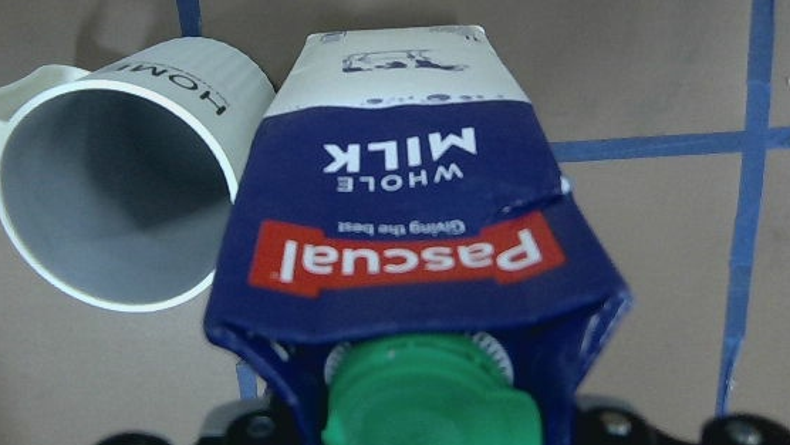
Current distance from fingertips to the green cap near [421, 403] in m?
0.057 m.
